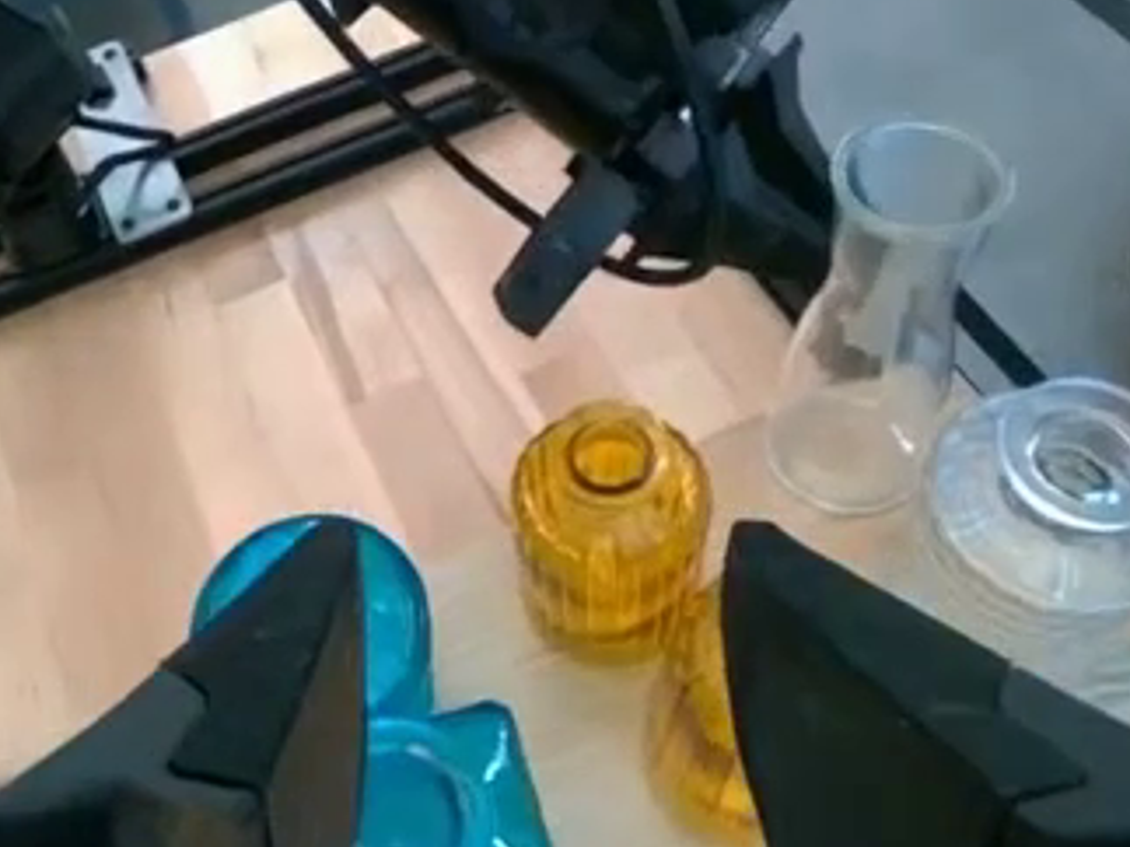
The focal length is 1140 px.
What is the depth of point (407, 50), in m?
0.772
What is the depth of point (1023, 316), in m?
1.603
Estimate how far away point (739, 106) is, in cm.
37.5
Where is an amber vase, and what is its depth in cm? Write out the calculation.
Pixel: (610, 477)
Edges: (516, 532), (704, 532)
Apparent span = 704 - 516 = 188 px
Actual span ≈ 5.5 cm
Distance = focal length * actual span / apparent span = 1140 * 5.5 / 188 = 33.4 cm
